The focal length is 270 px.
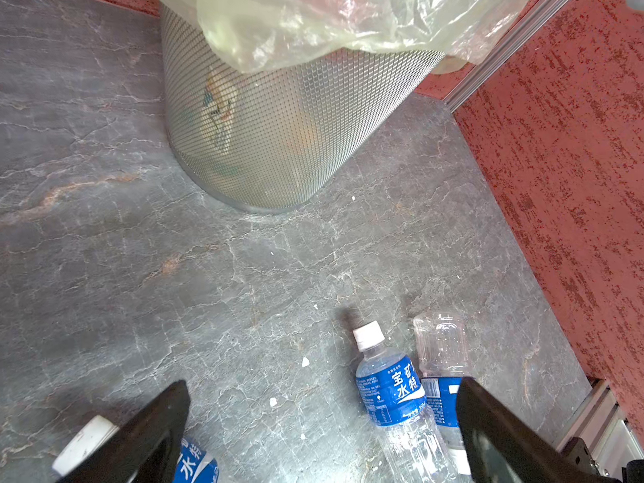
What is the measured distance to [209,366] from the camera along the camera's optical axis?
254mm

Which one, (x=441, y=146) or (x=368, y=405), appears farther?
(x=441, y=146)

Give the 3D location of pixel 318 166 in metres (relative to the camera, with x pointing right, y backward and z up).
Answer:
(-0.004, -0.284, 0.073)

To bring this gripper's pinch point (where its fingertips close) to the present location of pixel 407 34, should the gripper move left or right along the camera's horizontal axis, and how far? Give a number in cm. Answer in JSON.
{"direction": "right", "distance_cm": 4.3}

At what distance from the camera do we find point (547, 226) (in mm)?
641

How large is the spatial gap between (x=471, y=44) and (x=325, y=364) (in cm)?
29.4

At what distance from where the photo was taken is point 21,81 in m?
0.271

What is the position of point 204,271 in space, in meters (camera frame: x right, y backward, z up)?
(-0.123, -0.284, -0.029)

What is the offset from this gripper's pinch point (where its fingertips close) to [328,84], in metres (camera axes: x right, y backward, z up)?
(0.005, -0.092, 0.151)

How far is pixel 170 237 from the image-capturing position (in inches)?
11.06

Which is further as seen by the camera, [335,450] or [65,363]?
[335,450]

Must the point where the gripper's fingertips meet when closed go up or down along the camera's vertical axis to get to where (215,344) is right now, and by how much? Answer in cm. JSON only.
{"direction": "down", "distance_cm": 4.2}

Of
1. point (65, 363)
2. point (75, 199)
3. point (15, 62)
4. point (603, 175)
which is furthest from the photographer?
point (603, 175)

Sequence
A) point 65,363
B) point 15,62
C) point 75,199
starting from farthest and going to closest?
point 15,62
point 75,199
point 65,363

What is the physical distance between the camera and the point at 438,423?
0.308 m

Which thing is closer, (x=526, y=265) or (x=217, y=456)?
(x=217, y=456)

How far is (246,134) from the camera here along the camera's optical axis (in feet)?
0.766

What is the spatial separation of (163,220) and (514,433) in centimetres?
31.0

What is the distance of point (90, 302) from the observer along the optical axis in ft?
0.758

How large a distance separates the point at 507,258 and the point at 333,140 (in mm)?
542

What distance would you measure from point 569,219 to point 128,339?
82.1cm

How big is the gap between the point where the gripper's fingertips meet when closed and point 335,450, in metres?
0.235

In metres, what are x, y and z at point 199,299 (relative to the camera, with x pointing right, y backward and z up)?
(-0.123, -0.271, -0.054)

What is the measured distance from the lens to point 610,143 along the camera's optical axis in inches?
21.38

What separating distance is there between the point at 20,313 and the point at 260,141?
0.224 meters

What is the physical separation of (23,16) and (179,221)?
0.273m

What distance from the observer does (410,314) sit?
39.6 centimetres
